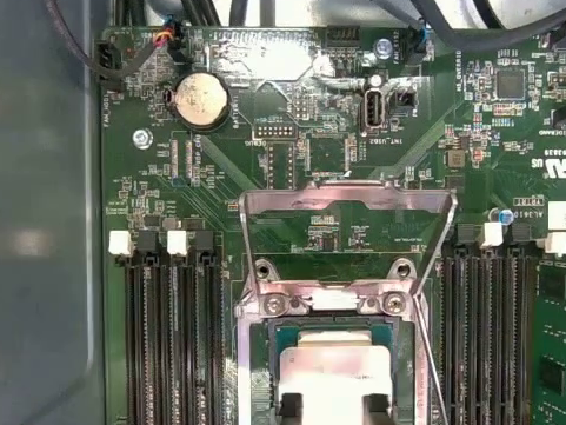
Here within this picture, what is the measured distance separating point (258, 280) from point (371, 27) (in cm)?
11.0

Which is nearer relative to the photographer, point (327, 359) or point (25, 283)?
point (25, 283)

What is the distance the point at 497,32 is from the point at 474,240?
0.082m

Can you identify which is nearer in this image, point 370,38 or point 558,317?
point 558,317

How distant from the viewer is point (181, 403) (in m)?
0.182

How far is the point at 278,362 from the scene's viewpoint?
0.178 meters

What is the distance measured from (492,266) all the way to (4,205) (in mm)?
167

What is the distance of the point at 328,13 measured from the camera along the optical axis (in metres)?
0.200

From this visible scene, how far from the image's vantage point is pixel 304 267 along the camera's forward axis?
184 millimetres

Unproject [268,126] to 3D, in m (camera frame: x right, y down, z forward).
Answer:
(-0.005, -0.034, 0.186)

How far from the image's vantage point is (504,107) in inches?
7.25

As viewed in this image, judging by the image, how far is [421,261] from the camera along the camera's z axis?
0.183m

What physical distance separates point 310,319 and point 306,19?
0.125 meters

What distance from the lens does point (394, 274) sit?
0.182m

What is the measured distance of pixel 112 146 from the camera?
0.187m

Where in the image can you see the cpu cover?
(348, 198)

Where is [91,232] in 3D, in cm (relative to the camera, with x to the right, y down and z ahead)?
(-7.2, 0.8, 18.1)

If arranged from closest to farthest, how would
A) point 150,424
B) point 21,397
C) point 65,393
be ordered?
point 21,397 → point 65,393 → point 150,424
